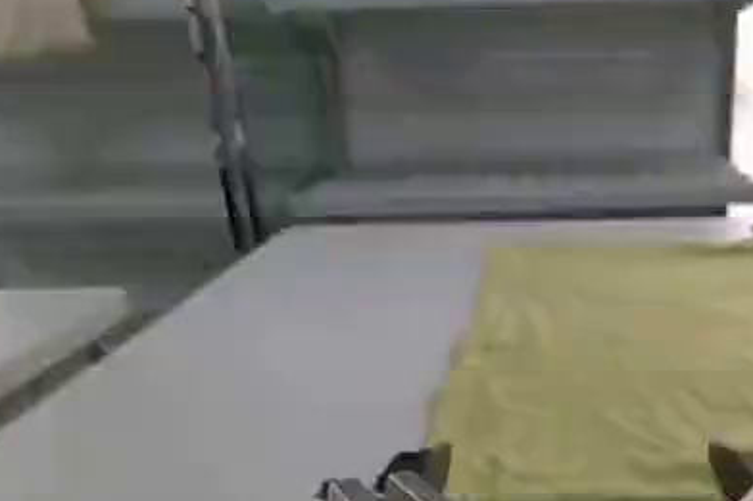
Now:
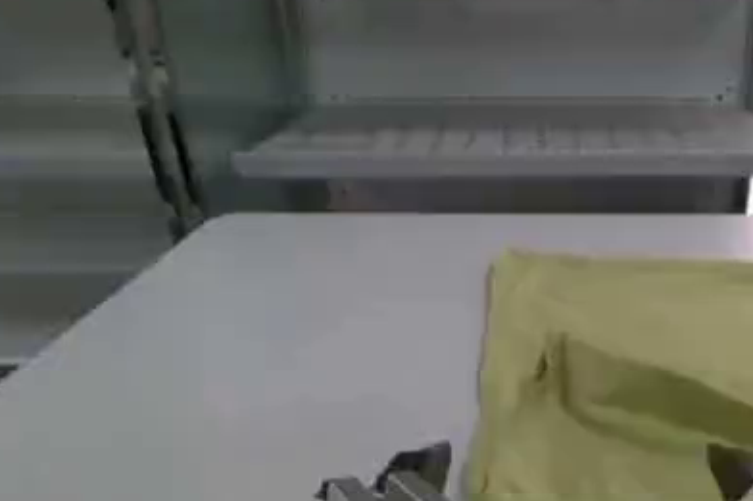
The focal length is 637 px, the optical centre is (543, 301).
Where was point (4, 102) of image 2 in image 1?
[101, 165]
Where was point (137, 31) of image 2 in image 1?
[223, 101]
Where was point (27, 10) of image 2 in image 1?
[125, 92]
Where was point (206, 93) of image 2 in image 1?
[270, 148]
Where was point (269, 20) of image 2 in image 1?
[318, 92]
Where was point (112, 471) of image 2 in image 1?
[250, 344]
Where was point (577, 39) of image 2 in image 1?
[572, 100]
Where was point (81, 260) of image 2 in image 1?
[152, 296]
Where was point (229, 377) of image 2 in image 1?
[313, 305]
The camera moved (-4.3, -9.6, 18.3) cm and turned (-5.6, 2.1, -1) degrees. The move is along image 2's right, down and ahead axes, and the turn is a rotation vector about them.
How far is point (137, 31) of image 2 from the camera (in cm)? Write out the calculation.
In image 1: (223, 101)
Lens distortion: small
With the camera's turn undone = (223, 101) rotated by (5.6, -2.1, 1) degrees = (185, 19)
Shift in x = 185 − 137 = 48 px
Pixels from centre = 185 − 543 = -358 px
Depth = (focal length × move right − pixels from centre × move ahead) ÷ shift = (637 × (-4.3) − (-358) × 18.3) ÷ 48 = (-2739.1 − (-6551.4)) ÷ 48 = 3812.3 ÷ 48 = 79.4 cm
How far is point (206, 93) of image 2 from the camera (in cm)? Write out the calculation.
In image 1: (270, 148)
Lens distortion: small
With the camera's turn undone = (270, 148) rotated by (5.6, -2.1, 1) degrees = (237, 72)
Shift in x = 237 − 206 = 31 px
Pixels from centre = 237 − 543 = -306 px
Depth = (focal length × move right − pixels from centre × move ahead) ÷ shift = (637 × (-4.3) − (-306) × 18.3) ÷ 31 = (-2739.1 − (-5599.8)) ÷ 31 = 2860.7 ÷ 31 = 92.3 cm
